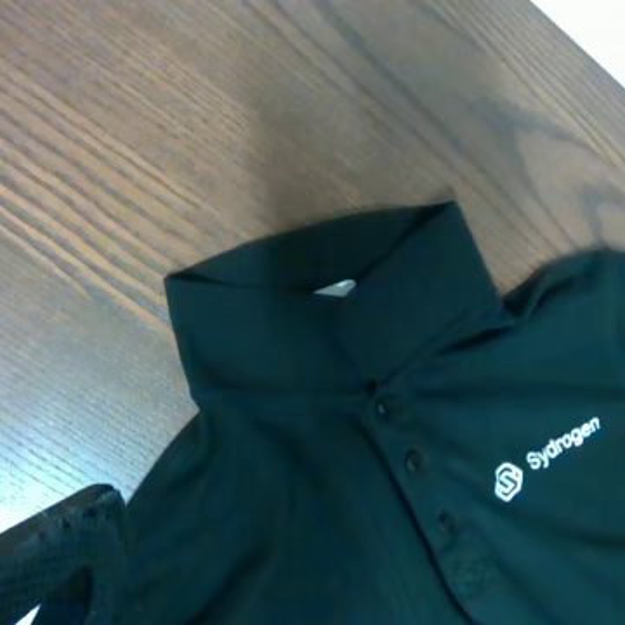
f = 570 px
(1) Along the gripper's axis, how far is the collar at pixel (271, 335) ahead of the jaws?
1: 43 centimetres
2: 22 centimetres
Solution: 2
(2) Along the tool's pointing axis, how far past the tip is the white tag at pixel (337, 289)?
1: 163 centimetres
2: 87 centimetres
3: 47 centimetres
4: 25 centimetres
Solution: 4
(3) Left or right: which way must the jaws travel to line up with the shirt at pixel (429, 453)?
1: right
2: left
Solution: 1
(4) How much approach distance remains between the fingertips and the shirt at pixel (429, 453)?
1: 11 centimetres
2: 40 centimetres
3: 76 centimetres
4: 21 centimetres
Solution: 4
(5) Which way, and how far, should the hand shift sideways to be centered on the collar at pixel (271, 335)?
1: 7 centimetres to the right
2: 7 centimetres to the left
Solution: 2
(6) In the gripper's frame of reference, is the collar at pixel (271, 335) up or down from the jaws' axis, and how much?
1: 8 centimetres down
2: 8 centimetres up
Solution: 1
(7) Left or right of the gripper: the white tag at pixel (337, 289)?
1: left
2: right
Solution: 1
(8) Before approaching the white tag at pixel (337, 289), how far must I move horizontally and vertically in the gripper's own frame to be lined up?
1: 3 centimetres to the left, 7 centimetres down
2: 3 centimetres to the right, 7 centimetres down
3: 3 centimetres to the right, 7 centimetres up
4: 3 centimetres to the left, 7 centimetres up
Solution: 1
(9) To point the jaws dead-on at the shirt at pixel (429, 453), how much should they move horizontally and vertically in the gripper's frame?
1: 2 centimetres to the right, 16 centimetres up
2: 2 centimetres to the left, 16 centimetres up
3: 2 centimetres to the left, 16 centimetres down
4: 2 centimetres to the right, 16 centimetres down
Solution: 4
